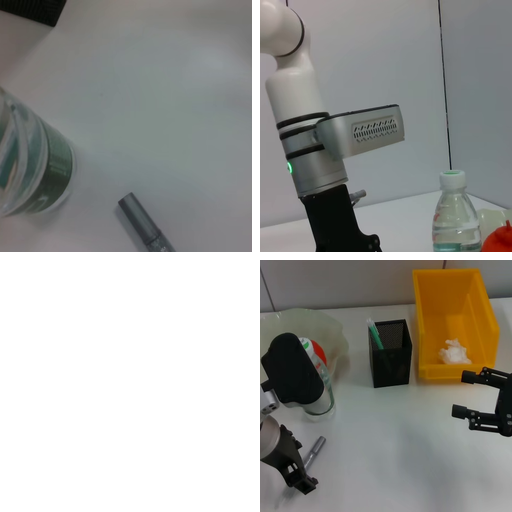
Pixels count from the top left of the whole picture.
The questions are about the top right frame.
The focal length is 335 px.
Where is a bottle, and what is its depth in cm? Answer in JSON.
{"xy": [454, 227], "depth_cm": 39.5}
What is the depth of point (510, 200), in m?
0.791
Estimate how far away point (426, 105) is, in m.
0.965
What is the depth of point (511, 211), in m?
0.618
